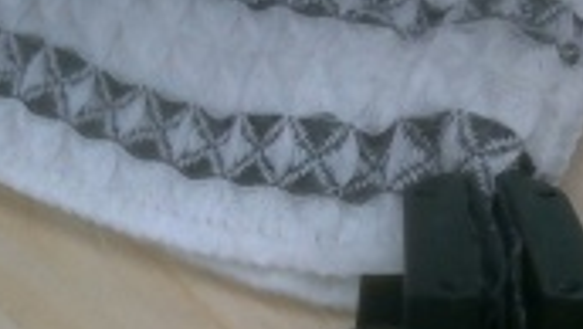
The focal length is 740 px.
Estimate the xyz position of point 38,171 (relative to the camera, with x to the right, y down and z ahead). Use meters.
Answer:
(-0.038, 0.001, 0.121)

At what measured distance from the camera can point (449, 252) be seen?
0.263 feet

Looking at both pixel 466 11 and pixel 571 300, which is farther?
pixel 466 11

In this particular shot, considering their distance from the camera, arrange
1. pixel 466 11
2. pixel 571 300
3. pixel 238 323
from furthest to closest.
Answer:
pixel 466 11
pixel 238 323
pixel 571 300

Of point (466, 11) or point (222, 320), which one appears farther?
point (466, 11)

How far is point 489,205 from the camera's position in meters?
0.095

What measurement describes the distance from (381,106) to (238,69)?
0.026 meters

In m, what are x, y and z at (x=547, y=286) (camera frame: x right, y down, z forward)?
(0.026, 0.012, 0.071)

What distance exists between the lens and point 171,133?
0.390ft

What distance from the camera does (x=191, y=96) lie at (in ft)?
0.402

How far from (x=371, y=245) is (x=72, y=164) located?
5.0cm

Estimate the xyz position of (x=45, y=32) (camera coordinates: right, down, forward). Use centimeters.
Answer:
(-4.2, -2.3, 13.8)

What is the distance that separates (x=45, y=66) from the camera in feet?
0.438

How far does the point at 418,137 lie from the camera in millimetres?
107

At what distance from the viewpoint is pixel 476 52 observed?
0.115 meters

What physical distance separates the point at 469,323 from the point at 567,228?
0.062ft

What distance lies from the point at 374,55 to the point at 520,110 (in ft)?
0.086

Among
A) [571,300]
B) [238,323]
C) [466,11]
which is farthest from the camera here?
[466,11]

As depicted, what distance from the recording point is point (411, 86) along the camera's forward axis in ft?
0.374

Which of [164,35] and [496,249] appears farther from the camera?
[164,35]

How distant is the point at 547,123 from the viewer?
0.104 m

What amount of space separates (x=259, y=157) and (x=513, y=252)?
4.4cm
